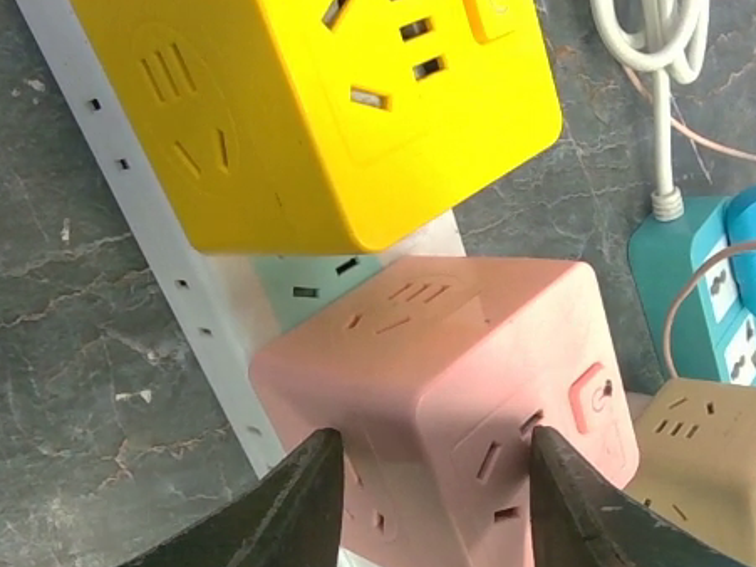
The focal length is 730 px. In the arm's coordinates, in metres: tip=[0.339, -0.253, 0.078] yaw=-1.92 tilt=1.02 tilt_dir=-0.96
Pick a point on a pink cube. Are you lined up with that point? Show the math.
Pink cube: at (456, 405)
Where the gripper would land if lowered vertically: (431, 446)
Error right in the picture ~ -0.006 m (measured in the arm's xy plane; from this camera angle, the point appears right of the landing spot)
Error up in the picture ~ 0.012 m
Picture right, in the arm's axes = (cos(yaw), sin(yaw)) = (cos(-1.92), sin(-1.92)) = (-0.342, -0.940)
Picture up, in the arm's axes = (-sin(yaw), cos(yaw)) = (0.940, -0.342)
Move = error right * picture right + error up * picture up = -0.006 * (-0.342, -0.940) + 0.012 * (0.940, -0.342) = (0.013, 0.002) m
Goal = tip + move = (0.339, -0.253) + (0.013, 0.002) = (0.352, -0.251) m
Distance to move = sqrt(0.013**2 + 0.002**2) = 0.013 m
Lined up (within 0.02 m)? 0.013 < 0.02, so yes
